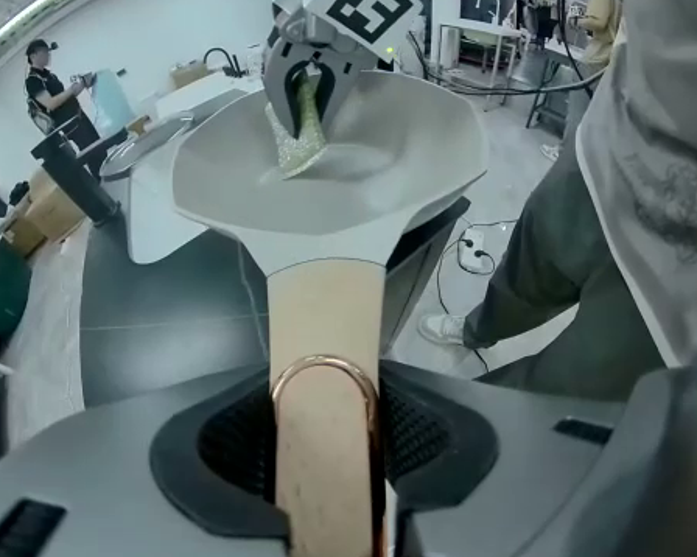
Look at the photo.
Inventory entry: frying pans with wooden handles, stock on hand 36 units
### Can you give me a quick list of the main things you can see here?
Pan, robot grippers, people, boxes, tables, cables

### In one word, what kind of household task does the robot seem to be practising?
Cooking

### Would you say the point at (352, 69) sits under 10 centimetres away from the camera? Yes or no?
no

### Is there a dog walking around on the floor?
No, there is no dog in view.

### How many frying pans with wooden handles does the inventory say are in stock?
The inventory lists 36 units in stock.

